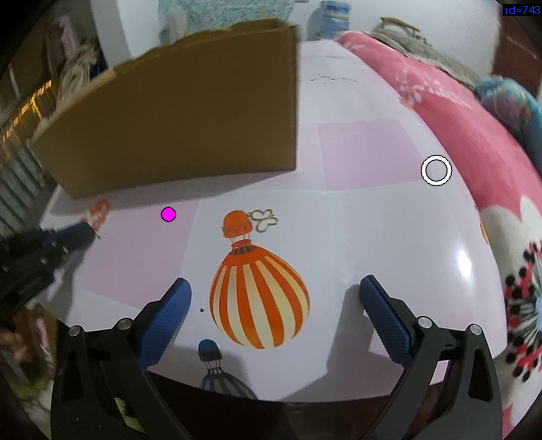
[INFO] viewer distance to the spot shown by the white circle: 0.146 m
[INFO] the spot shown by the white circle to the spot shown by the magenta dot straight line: 0.239 m
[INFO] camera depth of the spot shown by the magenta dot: 0.153 m
